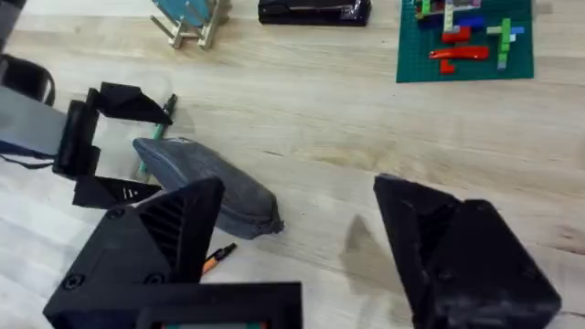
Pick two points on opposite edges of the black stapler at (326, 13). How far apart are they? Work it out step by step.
Actual span ≈ 18.0 cm
Opposite edges: (259, 13), (369, 13)
Span in the image = 369 − 259 = 110 px
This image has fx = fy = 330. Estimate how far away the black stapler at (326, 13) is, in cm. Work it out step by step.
Depth = focal length × actual span / span in the image = 330 × 18.0 / 110 = 54.0 cm
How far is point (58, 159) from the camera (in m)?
0.421
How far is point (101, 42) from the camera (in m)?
0.704
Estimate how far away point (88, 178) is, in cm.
43.4
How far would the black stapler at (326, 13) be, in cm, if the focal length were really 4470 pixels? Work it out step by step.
Depth = focal length × actual span / span in the image = 4470 × 18.0 / 110 = 731.5 cm
